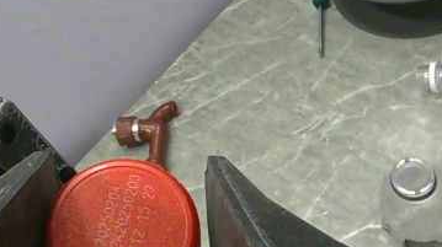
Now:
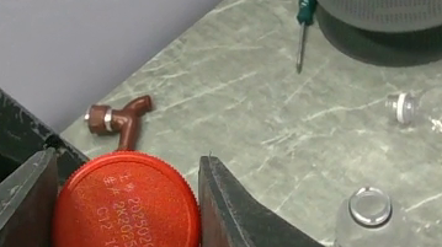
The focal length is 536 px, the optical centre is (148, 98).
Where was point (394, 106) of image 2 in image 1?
[426, 76]
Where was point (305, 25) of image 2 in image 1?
[322, 8]
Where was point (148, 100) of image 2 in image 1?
[173, 105]
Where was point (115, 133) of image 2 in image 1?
[144, 142]
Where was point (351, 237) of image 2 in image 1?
[398, 214]
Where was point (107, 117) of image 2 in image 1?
[134, 127]
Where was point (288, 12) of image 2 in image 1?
out of view
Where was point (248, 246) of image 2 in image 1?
on the gripper
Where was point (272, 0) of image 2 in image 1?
out of view
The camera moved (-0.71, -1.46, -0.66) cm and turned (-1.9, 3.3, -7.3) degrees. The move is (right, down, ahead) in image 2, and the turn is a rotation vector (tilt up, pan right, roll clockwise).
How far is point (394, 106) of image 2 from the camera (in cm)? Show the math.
Same point in image 1: (426, 76)
Lens distortion: small
With the camera's turn undone = (426, 76) rotated by (1.9, -3.3, 7.3) degrees = (390, 92)
Parallax in y = 92 − 106 = -14 px
Pixels from centre = 92 − 98 = -6 px
Depth = (focal length × move down − pixels from centre × move ahead) ÷ parallax = (536 × (-1.46) − (-6) × (-0.66)) ÷ (-14) = (-782.56 − 3.96) ÷ (-14) = -786.52 ÷ (-14) = 56.2 cm
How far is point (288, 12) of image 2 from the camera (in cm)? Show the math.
Same point in image 1: out of view, so can't triangulate
Depth ≈ 70.7 cm
